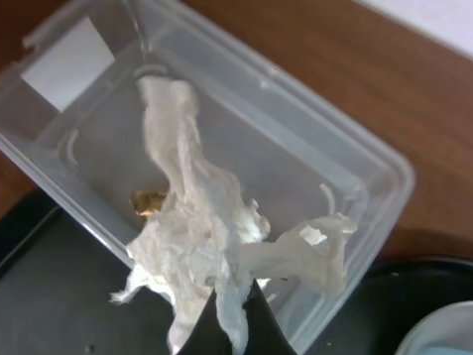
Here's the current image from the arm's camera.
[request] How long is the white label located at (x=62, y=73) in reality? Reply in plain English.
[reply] Looks like 8.2 centimeters.
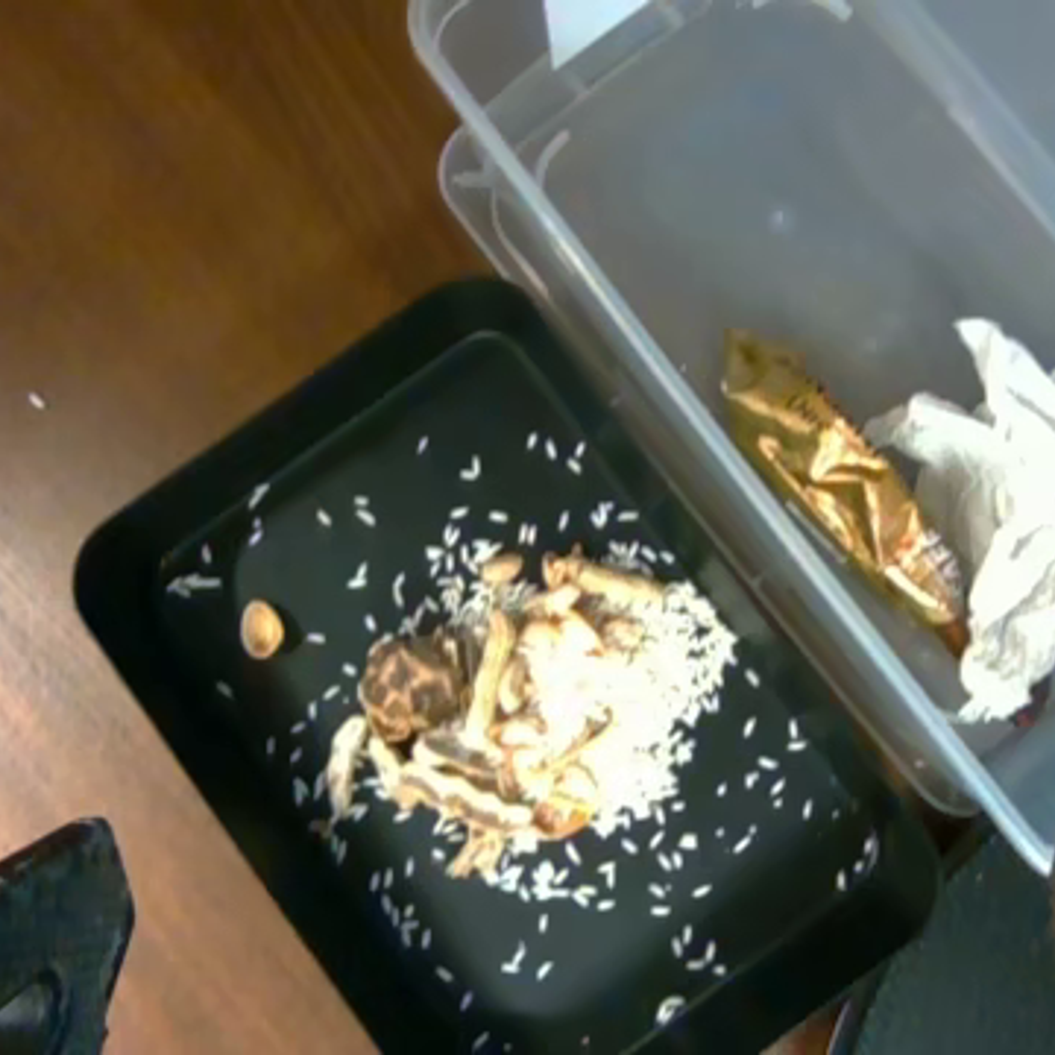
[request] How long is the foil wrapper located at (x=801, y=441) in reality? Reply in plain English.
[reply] Looks like 12.5 centimeters.
